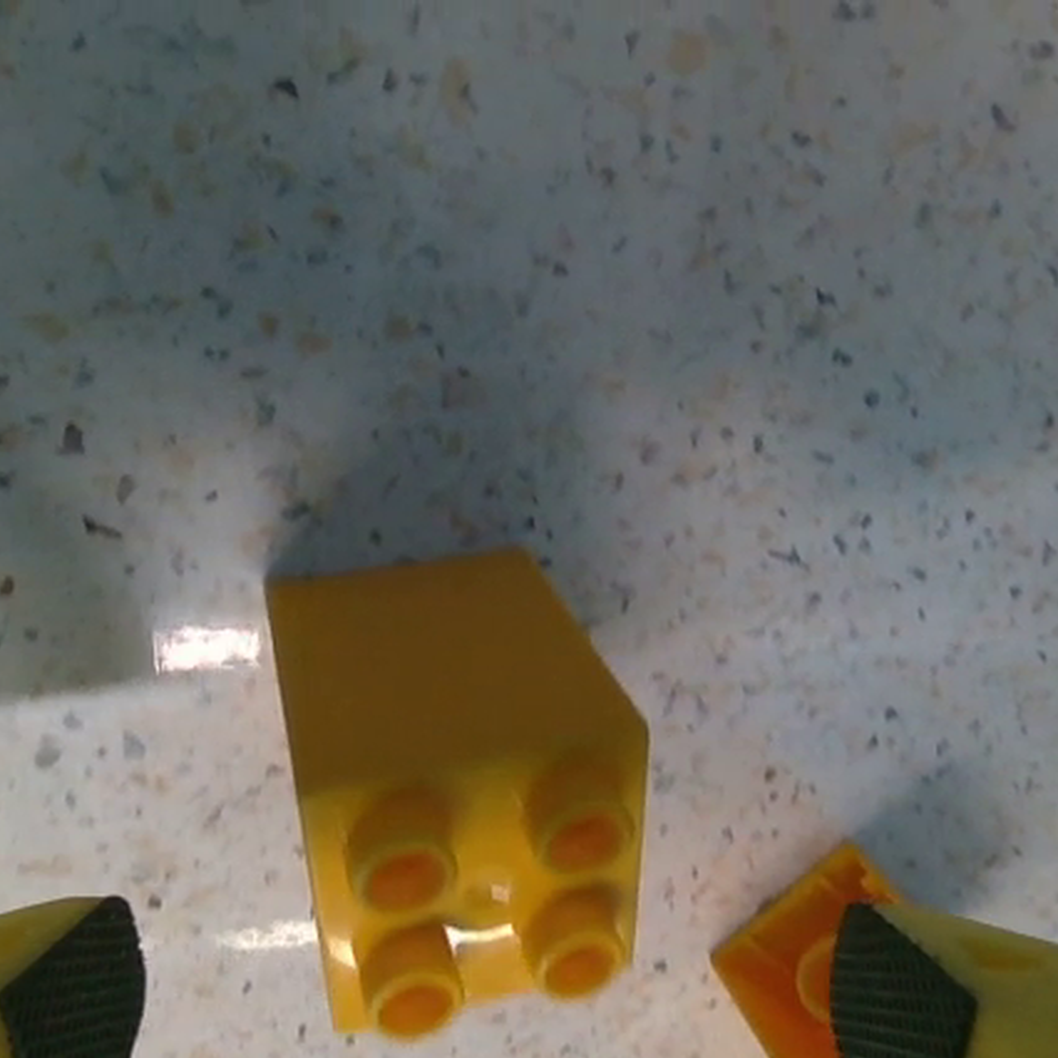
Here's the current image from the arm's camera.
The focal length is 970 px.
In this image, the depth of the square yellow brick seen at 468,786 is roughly 8 centimeters.
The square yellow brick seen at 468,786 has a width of 3 centimeters.
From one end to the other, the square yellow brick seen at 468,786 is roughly 5 centimeters.
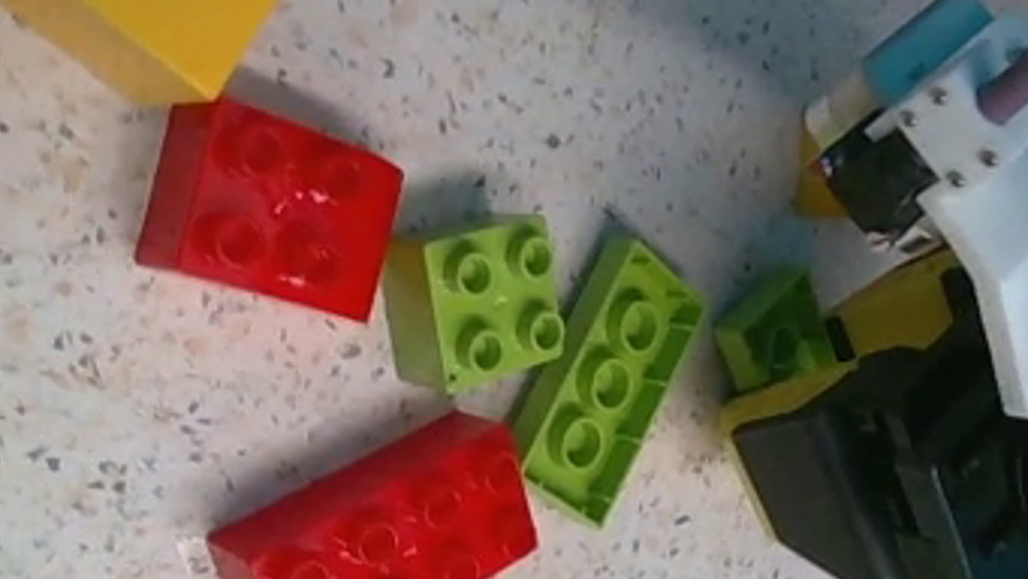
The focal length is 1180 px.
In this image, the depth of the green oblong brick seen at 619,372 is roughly 29 centimeters.
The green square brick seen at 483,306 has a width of 4 centimeters.
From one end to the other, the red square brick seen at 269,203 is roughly 4 centimeters.
